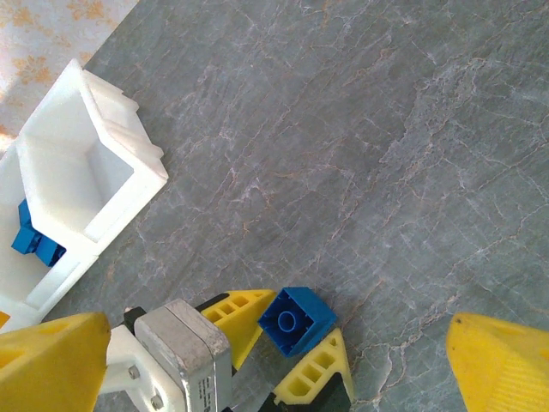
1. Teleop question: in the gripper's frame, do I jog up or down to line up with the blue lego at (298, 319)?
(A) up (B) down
(B) down
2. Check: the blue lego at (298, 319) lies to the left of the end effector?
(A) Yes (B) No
(B) No
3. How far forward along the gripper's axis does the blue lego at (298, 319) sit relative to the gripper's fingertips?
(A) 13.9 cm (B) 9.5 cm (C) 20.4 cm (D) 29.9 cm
(B) 9.5 cm
